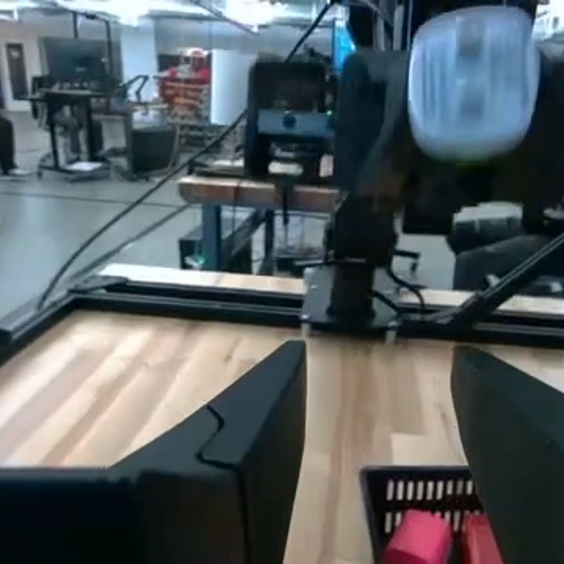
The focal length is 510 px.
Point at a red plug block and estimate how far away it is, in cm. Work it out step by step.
Location: (422, 538)
Edges: (392, 537), (451, 537)
Apparent size = 451 − 392 = 59 px
Physical size ≈ 3.9 cm
Distance = focal length × physical size ÷ apparent size = 510 × 3.9 ÷ 59 = 33.7 cm
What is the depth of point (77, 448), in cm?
43.4
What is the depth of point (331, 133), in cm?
23.5
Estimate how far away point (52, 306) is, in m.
0.662
